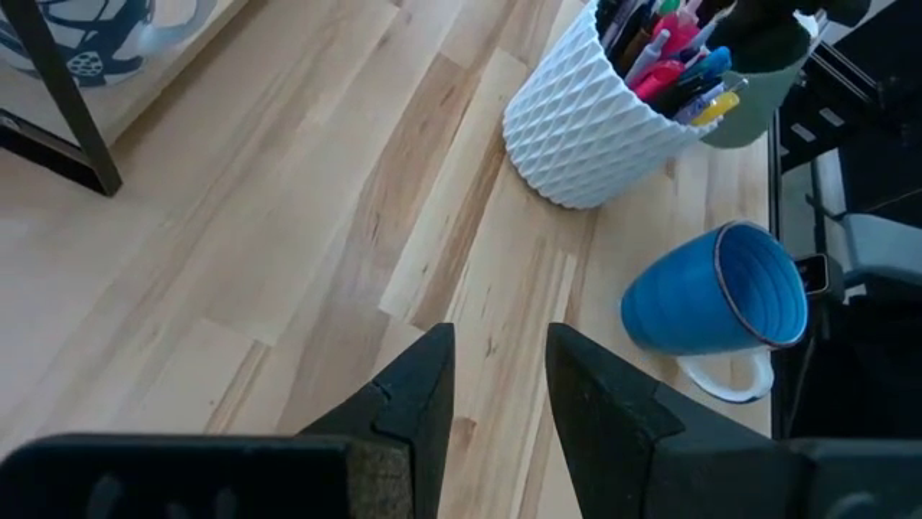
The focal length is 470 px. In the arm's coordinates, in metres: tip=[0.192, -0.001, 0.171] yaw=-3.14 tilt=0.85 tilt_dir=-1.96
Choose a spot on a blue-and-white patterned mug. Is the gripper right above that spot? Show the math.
Blue-and-white patterned mug: at (107, 35)
Going straight down, the gripper lands at: (352, 418)
Offset right in the image ≈ -0.137 m
Offset up in the image ≈ 0.142 m
Image right, in the arm's axes = (cos(yaw), sin(yaw)) = (cos(-3.14), sin(-3.14)) = (-1.000, -0.002)
Image up, in the arm's axes = (-sin(yaw), cos(yaw)) = (0.002, -1.000)
Move = offset right × image right + offset up × image up = -0.137 × (-1.000, -0.002) + 0.142 × (0.002, -1.000) = (0.137, -0.142) m
Goal = tip + move = (0.192, -0.001) + (0.137, -0.142) = (0.329, -0.143) m
Length of the move = √(0.137² + (-0.142)²) = 0.197 m
Lined up (within 0.02 m)? 0.197 ≥ 0.02, so no
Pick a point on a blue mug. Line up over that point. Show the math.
Blue mug: at (715, 302)
Going straight down, the gripper lands at: (352, 418)
Offset right in the image ≈ 0.201 m
Offset up in the image ≈ 0.069 m
Image right, in the arm's axes = (cos(yaw), sin(yaw)) = (cos(-3.14), sin(-3.14)) = (-1.000, -0.002)
Image up, in the arm's axes = (-sin(yaw), cos(yaw)) = (0.002, -1.000)
Move = offset right × image right + offset up × image up = 0.201 × (-1.000, -0.002) + 0.069 × (0.002, -1.000) = (-0.201, -0.069) m
Goal = tip + move = (0.192, -0.001) + (-0.201, -0.069) = (-0.009, -0.070) m
Length of the move = √((-0.201)² + (-0.069)²) = 0.213 m
Lined up before moving (within 0.02 m)? 0.213 ≥ 0.02, so no
